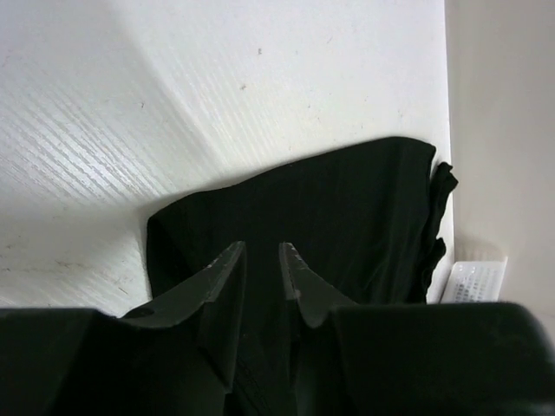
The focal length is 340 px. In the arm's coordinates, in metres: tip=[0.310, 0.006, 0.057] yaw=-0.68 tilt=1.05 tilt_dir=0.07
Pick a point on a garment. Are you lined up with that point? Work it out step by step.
Garment: pixel (359, 208)
Where the gripper would land if lowered vertically: (194, 232)
Error right in the image ≈ 0.196 m
Error up in the image ≈ -0.024 m, after correcting for the viewing angle (in raw pixels, the point is above the landing spot)
Image right, in the arm's axes = (cos(yaw), sin(yaw)) = (cos(-0.68), sin(-0.68)) = (0.778, -0.629)
Image up, in the arm's axes = (-sin(yaw), cos(yaw)) = (0.629, 0.778)
Move = error right × image right + error up × image up = 0.196 × (0.778, -0.629) + (-0.024) × (0.629, 0.778) = (0.137, -0.142) m
New position = tip + move = (0.310, 0.006) + (0.137, -0.142) = (0.447, -0.136) m
Distance to move = √(0.137² + (-0.142)²) = 0.197 m
Lined up (within 0.02 m)? 0.197 ≥ 0.02, so no
